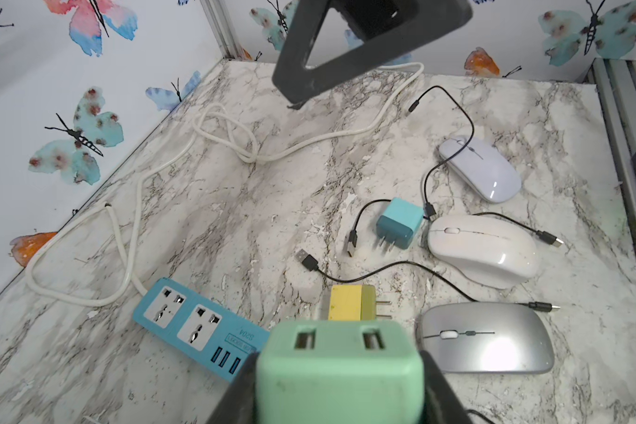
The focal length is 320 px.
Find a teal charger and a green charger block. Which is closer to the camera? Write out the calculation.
Teal charger: pixel (399, 222), depth ≈ 35.6 cm
Green charger block: pixel (340, 388), depth ≈ 7.1 cm
Compare the depths: 7.1 < 35.6
Closer: green charger block
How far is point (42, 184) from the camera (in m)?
0.457
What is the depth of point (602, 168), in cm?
39.7
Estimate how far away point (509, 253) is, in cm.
31.5
